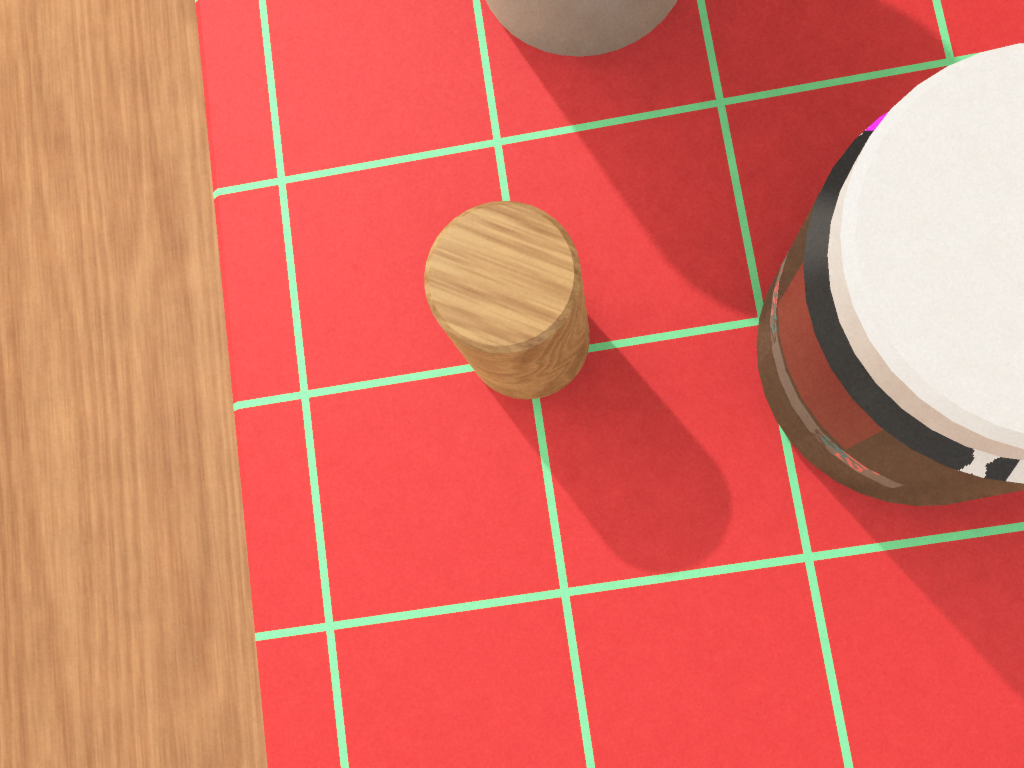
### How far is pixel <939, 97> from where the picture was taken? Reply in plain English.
Along the camera's viewing axis, pixel <939, 97> is 17.4 cm out.

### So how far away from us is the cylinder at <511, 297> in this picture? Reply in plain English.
The camera sees the cylinder at <511, 297> at a depth of 20.9 cm.

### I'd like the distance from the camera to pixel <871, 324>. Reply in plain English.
The camera sees pixel <871, 324> at a depth of 16.9 cm.

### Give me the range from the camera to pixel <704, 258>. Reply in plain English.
From the lens, pixel <704, 258> is about 26.9 cm away.

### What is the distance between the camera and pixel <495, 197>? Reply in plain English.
Pixel <495, 197> lies at roughly 27.8 cm from the camera.

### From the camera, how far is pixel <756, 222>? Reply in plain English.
The camera's distance to pixel <756, 222> comes out to 26.9 cm.

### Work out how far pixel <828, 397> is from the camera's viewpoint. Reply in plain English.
In this image, the depth of pixel <828, 397> is roughly 20.0 cm.

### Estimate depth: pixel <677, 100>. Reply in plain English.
From the lens, pixel <677, 100> is about 27.7 cm away.

